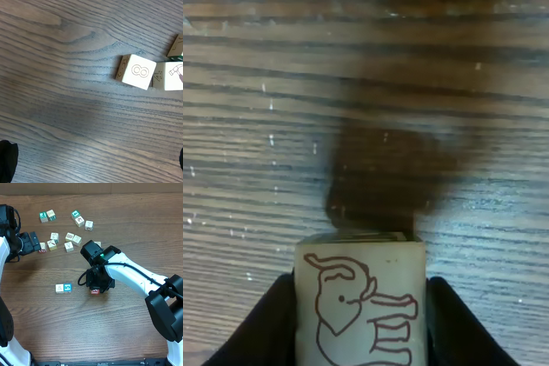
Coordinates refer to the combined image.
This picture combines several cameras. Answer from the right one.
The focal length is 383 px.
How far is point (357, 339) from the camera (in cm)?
8.2
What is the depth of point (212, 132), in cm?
11.0
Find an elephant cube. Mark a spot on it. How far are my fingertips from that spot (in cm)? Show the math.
Where the fingertips would meet: pixel (373, 296), depth: about 9.5 cm
Elephant cube: pixel (359, 306), depth: about 8.3 cm
Forward = object depth - fingertip depth = 8.3 - 9.5 = -1.2 cm
Right of the fingertips: about -0.3 cm
Down from the fingertips: about -0.2 cm
Straight-line distance = sqrt(forward^2 + right^2 + down^2) = sqrt((-1.2)^2 + (-0.3)^2 + (-0.2)^2) = 1.3 cm
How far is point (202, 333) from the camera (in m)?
0.157
